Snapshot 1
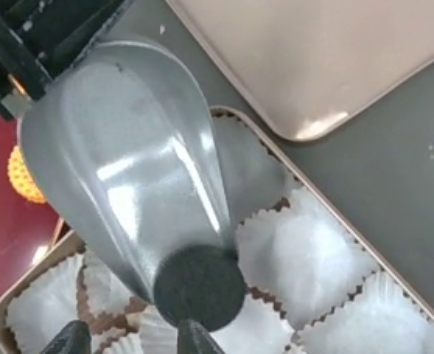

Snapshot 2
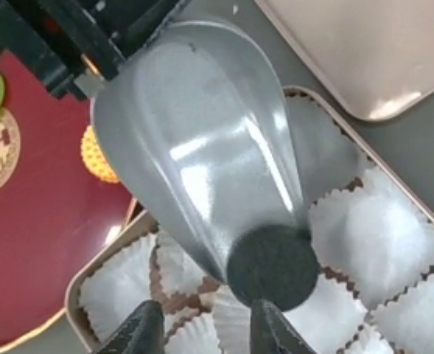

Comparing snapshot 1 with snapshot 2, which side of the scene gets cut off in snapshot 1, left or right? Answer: left
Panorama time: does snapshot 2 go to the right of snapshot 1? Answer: no
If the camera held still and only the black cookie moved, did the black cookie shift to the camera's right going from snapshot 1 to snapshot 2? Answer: yes
